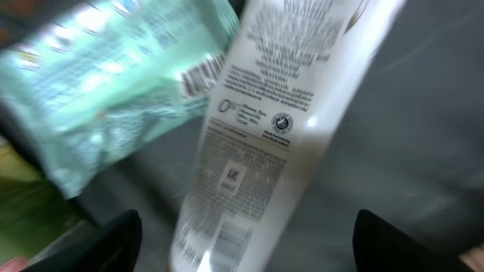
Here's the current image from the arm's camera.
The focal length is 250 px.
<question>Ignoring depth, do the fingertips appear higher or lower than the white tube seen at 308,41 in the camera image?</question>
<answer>Lower</answer>
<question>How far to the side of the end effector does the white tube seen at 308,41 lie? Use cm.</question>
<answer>Right 2.7 cm</answer>
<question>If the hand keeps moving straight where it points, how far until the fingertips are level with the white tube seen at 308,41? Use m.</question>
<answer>0.035 m</answer>
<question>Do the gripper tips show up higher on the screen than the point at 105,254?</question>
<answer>Yes</answer>
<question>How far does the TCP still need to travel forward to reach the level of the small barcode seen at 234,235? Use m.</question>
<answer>0.006 m</answer>
